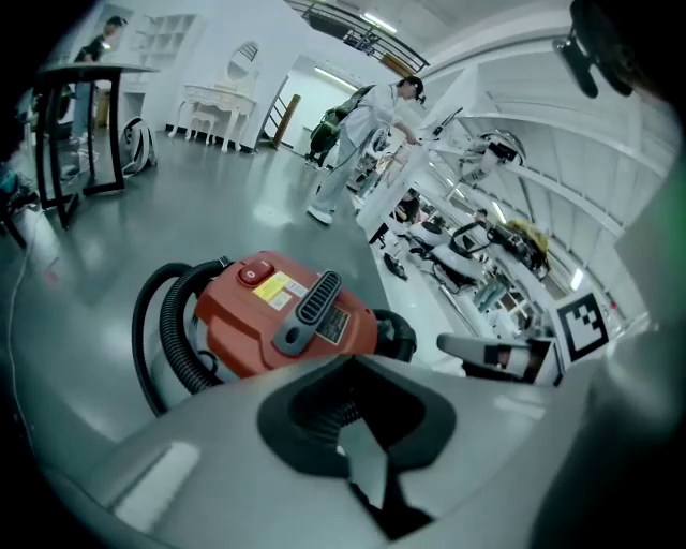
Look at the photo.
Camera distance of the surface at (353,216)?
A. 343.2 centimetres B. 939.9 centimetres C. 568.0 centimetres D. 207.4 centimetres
D
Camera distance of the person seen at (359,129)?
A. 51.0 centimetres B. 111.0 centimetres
B
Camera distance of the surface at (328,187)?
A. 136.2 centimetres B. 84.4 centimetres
A
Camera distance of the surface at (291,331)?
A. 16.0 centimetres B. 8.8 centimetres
A
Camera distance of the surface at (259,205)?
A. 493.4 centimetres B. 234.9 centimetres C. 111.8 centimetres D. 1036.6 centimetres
C
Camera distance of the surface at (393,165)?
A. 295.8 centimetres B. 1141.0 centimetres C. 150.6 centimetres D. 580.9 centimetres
C
